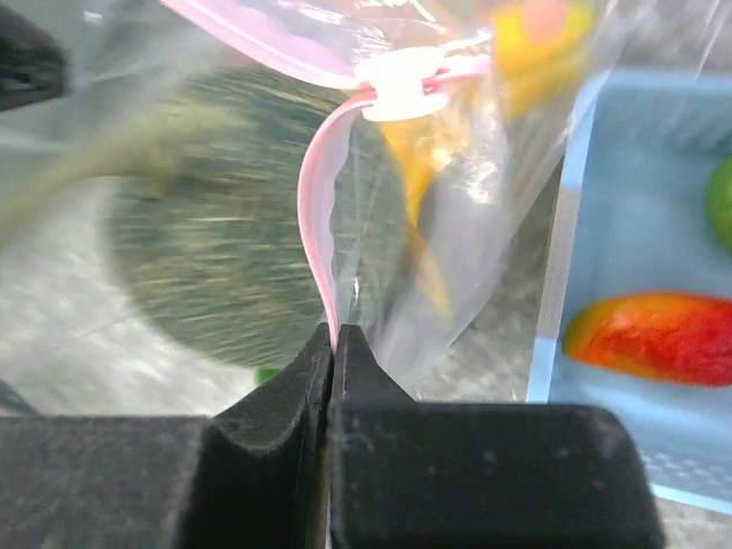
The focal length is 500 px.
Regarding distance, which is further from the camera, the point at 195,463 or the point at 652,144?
the point at 652,144

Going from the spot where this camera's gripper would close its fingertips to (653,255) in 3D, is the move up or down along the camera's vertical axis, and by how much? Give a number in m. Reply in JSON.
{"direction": "up", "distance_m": 0.030}

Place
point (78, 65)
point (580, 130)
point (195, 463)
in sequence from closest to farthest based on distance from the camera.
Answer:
point (195, 463) → point (580, 130) → point (78, 65)

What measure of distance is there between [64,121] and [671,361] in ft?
1.562

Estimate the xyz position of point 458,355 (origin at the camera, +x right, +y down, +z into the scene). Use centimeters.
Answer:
(6.4, 5.6, 34.6)

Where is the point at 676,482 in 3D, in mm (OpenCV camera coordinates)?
(157, 105, 251)

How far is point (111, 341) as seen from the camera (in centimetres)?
40.2

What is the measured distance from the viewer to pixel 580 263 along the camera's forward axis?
0.333m

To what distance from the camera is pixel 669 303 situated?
28.4 centimetres

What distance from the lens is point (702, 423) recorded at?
0.309 metres

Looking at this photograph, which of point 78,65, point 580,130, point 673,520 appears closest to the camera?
point 580,130

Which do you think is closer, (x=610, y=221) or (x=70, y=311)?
(x=610, y=221)

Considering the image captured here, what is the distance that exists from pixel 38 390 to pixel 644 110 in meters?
0.494

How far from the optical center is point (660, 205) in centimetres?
32.5

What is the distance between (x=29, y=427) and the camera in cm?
3.3

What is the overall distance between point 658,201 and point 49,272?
0.478 metres

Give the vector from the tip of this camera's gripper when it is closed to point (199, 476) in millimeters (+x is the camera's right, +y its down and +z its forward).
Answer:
(-4, -4, -116)

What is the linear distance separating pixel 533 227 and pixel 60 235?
0.392 meters

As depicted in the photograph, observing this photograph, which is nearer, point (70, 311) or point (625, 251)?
point (625, 251)

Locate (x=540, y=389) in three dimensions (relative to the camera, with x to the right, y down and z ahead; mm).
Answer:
(89, 59, 255)

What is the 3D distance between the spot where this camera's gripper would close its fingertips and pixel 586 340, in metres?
0.204

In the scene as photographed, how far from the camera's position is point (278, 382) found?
97mm

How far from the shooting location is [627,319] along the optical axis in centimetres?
28.8

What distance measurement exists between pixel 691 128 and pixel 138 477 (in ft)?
1.137

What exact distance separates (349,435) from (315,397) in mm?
59

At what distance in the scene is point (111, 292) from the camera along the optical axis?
16.00 inches

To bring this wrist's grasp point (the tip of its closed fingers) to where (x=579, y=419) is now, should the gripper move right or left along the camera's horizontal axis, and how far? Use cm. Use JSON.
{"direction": "right", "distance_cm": 2.2}
